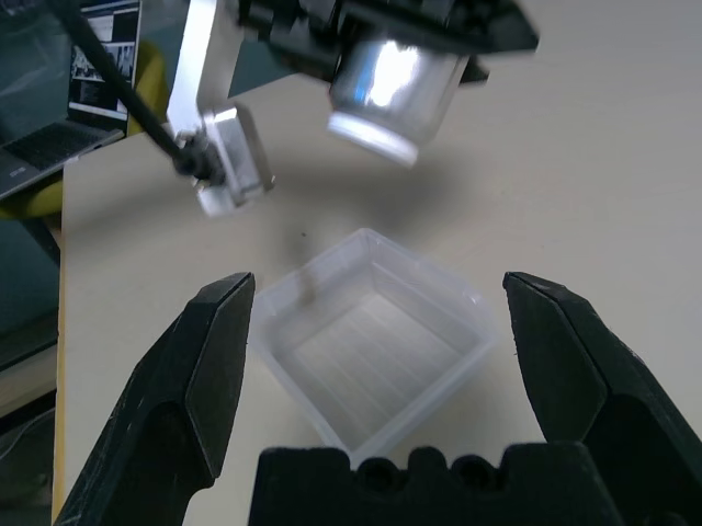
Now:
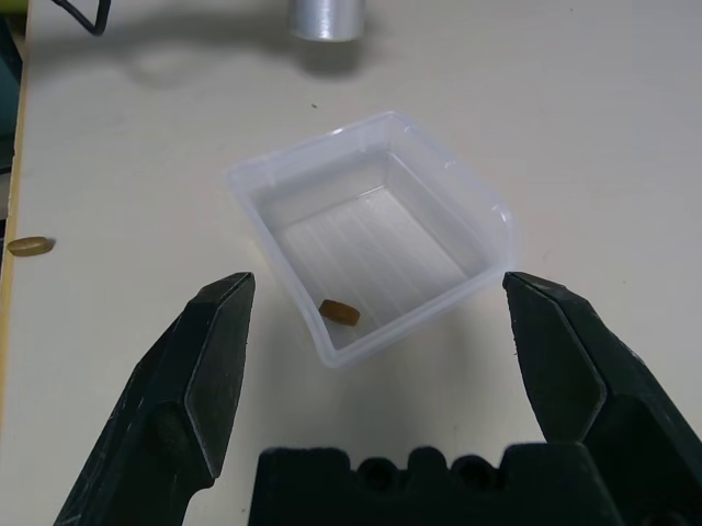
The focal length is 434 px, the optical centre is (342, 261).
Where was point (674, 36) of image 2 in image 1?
[596, 102]
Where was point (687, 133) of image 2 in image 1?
[629, 178]
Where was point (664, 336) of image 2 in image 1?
[656, 367]
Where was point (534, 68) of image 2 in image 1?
[484, 157]
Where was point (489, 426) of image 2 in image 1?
hidden
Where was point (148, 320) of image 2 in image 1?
hidden
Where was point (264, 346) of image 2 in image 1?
hidden
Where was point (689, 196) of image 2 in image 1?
[645, 233]
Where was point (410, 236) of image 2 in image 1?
[404, 329]
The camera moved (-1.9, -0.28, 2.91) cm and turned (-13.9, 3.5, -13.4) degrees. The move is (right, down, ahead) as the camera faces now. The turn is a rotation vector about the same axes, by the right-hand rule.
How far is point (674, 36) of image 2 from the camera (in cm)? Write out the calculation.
Same point in image 1: (596, 102)
Lens distortion: small
With the camera's turn undone = (596, 102) rotated by (13.9, -3.5, 13.4) degrees = (631, 47)
Shift in x = 631 - 674 = -43 px
Pixels from centre = 631 - 342 = 289 px
Depth = (focal length * move right - pixels from centre * move ahead) / shift = (434 * (-1.9) - 289 * 2.91) / (-43) = (-824.6 - 840.99) / (-43) = -1665.59 / (-43) = 38.7 cm
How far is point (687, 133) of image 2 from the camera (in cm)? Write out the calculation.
Same point in image 1: (629, 178)
Lens distortion: small
With the camera's turn undone = (629, 178) rotated by (13.9, -3.5, 13.4) degrees = (631, 138)
Shift in x = 631 - 687 = -56 px
Pixels from centre = 631 - 342 = 289 px
Depth = (focal length * move right - pixels from centre * move ahead) / shift = (434 * (-1.9) - 289 * 2.91) / (-56) = (-824.6 - 840.99) / (-56) = -1665.59 / (-56) = 29.7 cm
